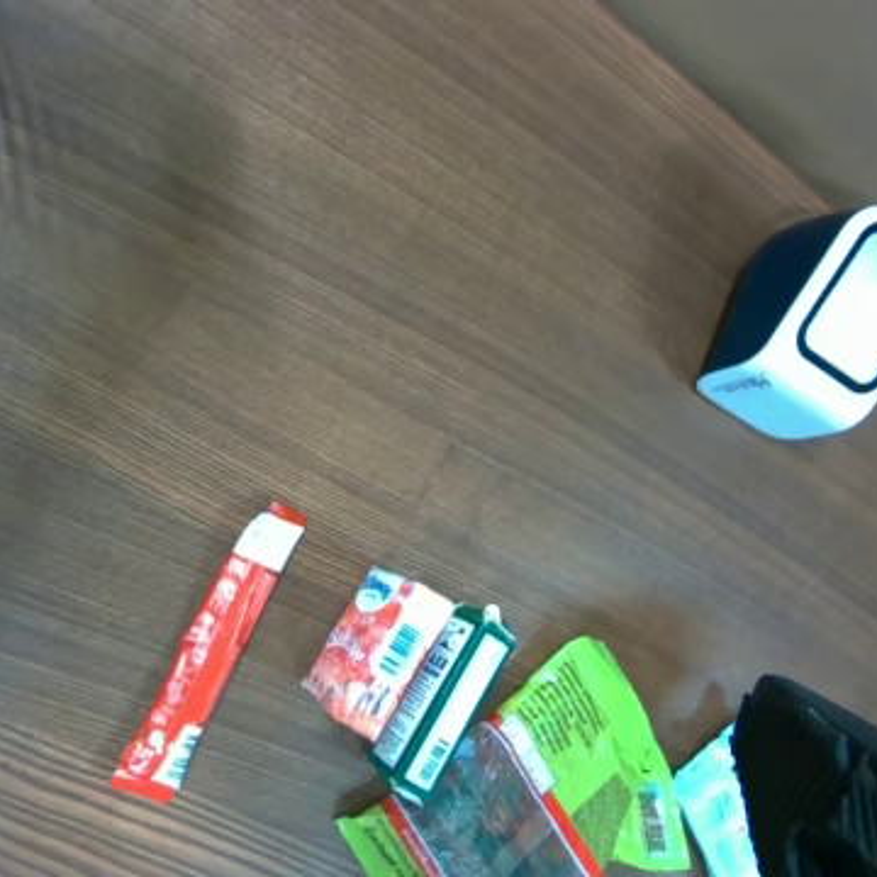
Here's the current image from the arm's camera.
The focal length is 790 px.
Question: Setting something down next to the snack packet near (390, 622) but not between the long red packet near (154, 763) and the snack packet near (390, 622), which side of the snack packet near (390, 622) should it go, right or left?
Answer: right

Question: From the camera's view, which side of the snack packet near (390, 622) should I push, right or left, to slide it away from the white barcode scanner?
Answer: right

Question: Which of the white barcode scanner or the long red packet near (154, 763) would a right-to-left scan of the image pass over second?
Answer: the long red packet

